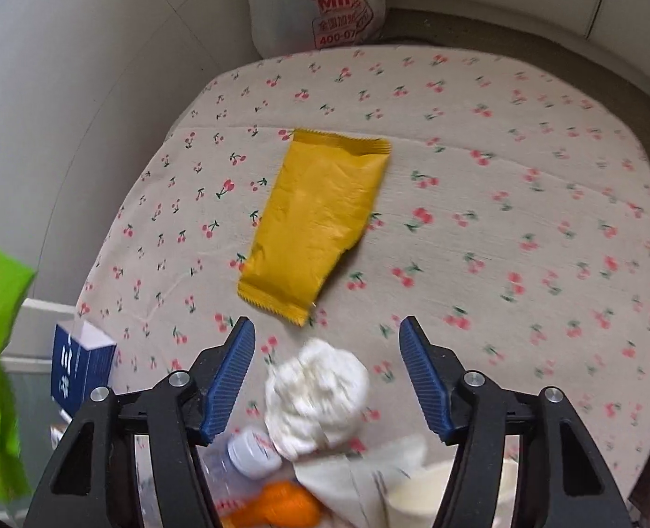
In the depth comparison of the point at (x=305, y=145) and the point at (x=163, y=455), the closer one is the point at (x=163, y=455).
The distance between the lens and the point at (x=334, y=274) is 18.1 centimeters.
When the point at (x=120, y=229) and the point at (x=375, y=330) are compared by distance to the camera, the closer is the point at (x=375, y=330).
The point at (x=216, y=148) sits 23.2 centimeters from the camera.
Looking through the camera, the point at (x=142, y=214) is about 24.4 centimeters away.
